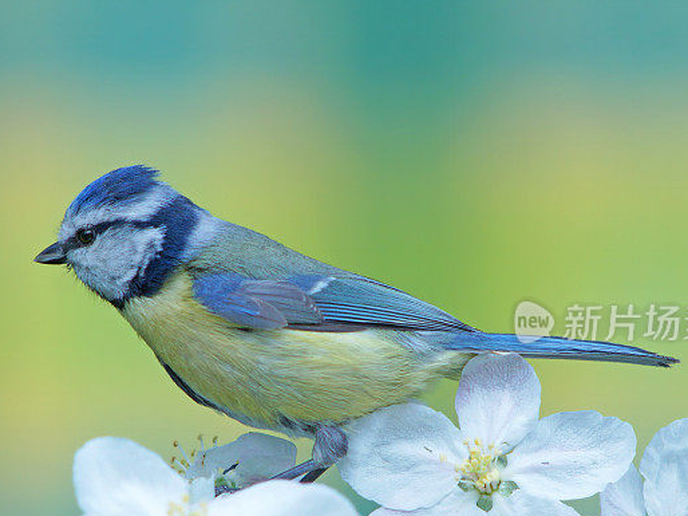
Tell me the distance from the viewpoint to the point at (499,487).
=> ~222 millimeters
Which is more close to camera, the point at (114,286) or the point at (528,430)?
=> the point at (528,430)
Estimate the camera's range to the bird.
=> ~276 millimeters
